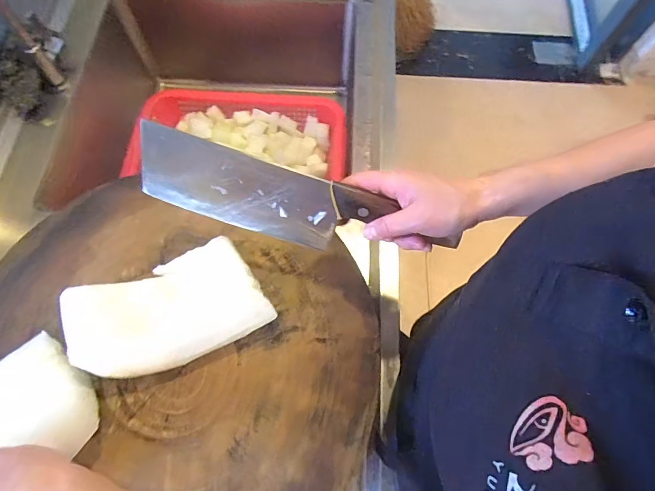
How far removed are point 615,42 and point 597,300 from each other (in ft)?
6.587

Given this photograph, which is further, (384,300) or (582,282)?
(384,300)

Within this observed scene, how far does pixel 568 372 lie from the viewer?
174 millimetres

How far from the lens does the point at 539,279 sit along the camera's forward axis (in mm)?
209

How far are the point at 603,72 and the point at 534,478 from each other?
2137 mm

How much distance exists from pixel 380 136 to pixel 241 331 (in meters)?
0.416

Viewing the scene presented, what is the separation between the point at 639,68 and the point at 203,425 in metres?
2.167

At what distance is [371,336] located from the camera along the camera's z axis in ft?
1.426

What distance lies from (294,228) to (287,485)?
0.838ft

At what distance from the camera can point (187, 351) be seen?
0.397 metres

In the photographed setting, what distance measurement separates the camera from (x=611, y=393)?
15.7 cm

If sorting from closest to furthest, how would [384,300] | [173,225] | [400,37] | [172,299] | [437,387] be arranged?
[437,387] → [172,299] → [173,225] → [384,300] → [400,37]

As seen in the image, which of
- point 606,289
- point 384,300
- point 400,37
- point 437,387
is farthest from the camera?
point 400,37

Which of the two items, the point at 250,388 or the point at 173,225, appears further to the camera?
the point at 173,225

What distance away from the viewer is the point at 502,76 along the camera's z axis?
5.866 ft

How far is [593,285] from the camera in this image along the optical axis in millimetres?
179

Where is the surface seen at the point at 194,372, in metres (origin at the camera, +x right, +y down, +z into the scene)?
(-0.145, 0.138, 0.421)

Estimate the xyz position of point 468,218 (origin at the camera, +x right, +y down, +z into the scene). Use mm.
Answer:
(124, -24, 342)

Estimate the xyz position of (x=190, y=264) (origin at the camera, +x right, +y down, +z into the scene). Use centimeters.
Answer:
(-14.9, 2.1, 42.4)

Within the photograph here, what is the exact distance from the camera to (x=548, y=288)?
0.199 metres

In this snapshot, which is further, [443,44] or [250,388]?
[443,44]

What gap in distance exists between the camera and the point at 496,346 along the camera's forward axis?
218 millimetres

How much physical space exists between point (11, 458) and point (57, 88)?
0.632 metres
